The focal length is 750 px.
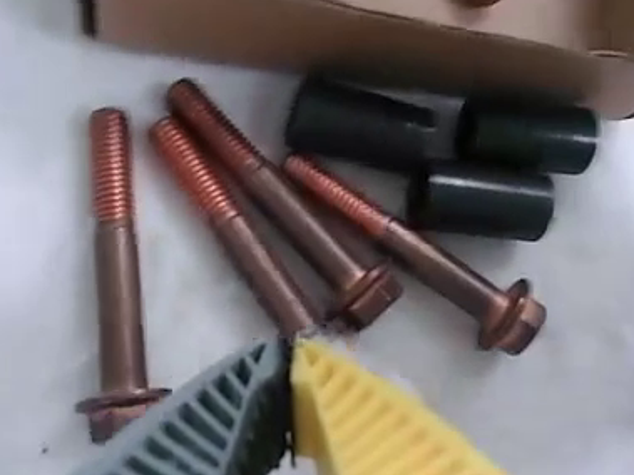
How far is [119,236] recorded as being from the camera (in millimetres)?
175

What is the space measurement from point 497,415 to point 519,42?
0.305 feet

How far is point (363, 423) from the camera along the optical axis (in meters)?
0.11

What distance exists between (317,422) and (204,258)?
0.254 ft

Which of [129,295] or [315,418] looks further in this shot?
[129,295]

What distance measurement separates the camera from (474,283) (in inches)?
7.27

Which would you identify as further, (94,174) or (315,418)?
(94,174)

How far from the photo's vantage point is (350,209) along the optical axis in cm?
18.8

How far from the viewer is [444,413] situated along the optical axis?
0.19 m

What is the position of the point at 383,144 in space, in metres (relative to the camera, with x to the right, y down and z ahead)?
(0.017, -0.024, 0.191)

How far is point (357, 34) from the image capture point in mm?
177

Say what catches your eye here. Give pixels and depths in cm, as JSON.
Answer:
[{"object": "box wall", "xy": [350, 15], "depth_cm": 16.9}]

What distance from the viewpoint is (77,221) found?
178mm

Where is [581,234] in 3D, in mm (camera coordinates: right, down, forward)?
(74, -1, 211)

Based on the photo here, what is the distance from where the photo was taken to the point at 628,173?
0.717 ft

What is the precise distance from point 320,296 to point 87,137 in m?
0.07

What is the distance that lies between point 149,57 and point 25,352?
77 mm
